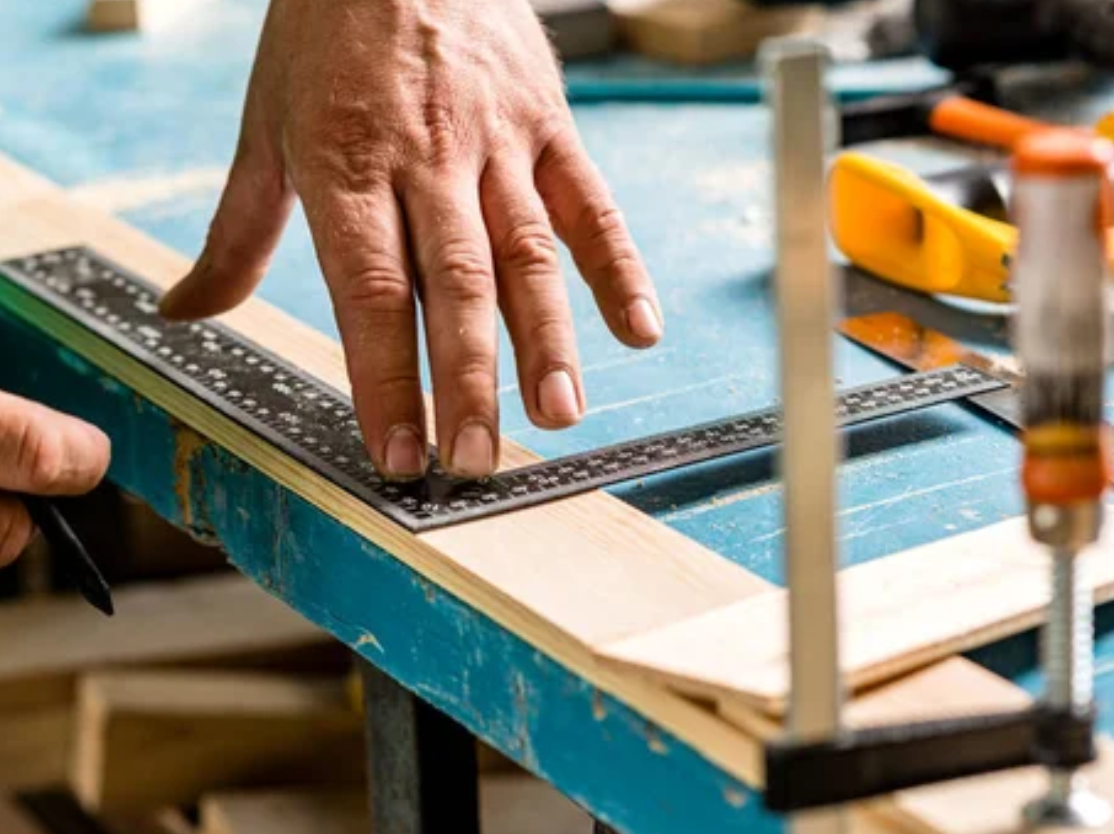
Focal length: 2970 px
<question>Before I do anything, I need to know how wide the pencil is. Give it in cm. Leave out the unit.</question>
<answer>0.8</answer>
